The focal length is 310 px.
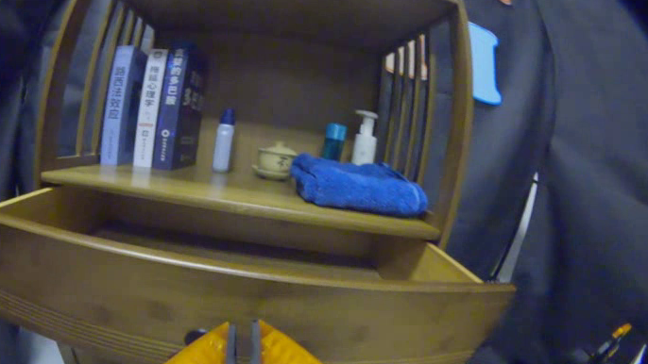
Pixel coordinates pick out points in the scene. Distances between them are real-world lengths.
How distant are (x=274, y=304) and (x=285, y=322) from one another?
1.4 centimetres

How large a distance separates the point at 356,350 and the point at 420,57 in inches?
21.65

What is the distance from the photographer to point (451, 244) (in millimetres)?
864

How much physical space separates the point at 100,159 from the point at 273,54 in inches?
18.21

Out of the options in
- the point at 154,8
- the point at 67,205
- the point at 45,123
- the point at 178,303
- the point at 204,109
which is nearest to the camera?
the point at 178,303

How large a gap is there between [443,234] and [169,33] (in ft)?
2.45

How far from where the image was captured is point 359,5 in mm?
452

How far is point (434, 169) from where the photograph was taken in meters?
0.81

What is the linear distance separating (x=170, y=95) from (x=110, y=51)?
0.16 m

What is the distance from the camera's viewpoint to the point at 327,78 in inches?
27.19

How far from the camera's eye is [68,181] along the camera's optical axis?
292mm

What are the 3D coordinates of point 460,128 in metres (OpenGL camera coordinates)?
(0.186, 0.083, -0.382)

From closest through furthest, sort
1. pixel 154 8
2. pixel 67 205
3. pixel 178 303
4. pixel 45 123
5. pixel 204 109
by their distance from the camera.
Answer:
1. pixel 178 303
2. pixel 45 123
3. pixel 67 205
4. pixel 154 8
5. pixel 204 109

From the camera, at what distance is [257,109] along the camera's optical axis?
2.203ft

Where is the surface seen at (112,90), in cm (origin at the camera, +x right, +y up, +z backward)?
(-35.6, 20.1, -43.2)

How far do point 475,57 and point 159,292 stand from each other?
1.01 meters

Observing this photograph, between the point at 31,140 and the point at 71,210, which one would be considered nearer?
the point at 71,210

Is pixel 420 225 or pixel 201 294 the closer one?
pixel 201 294

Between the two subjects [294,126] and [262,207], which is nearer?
[262,207]

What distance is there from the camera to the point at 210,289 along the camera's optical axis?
127 mm

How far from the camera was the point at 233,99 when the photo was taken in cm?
65.9

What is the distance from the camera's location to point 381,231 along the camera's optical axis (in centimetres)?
36.5

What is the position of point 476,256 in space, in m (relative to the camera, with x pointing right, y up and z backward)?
(0.512, -0.254, -0.899)
